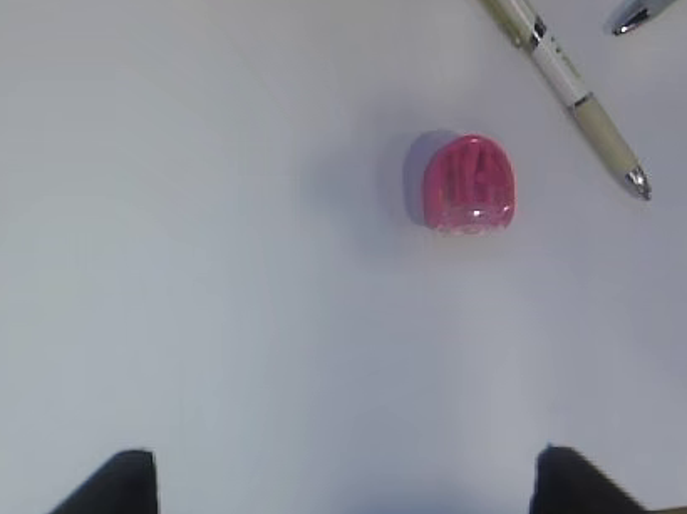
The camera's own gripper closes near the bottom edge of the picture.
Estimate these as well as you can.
### How far forward of the tool tip is the pink sharpener at (464, 183), along the tool axis?
9.4 inches

### Tell me whether the pink sharpener at (464, 183) is left or right of the end effector.
right

